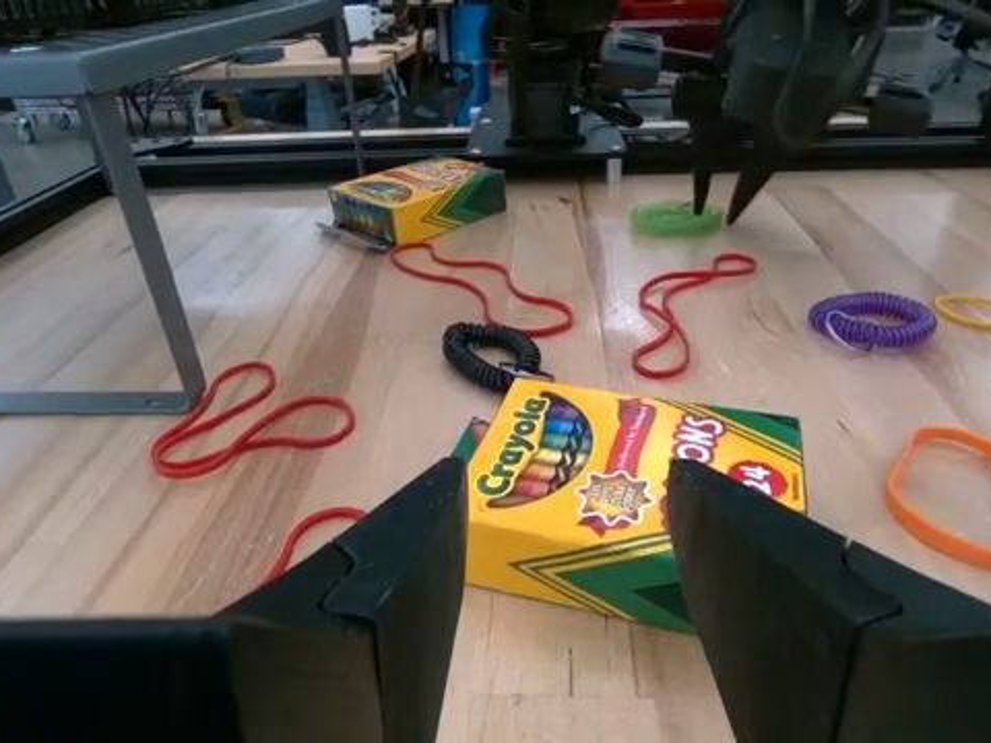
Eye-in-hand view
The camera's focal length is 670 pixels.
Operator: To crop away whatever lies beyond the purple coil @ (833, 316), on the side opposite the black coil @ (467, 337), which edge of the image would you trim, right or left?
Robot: right
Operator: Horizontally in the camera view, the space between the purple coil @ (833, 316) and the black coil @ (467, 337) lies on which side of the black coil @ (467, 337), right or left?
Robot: right
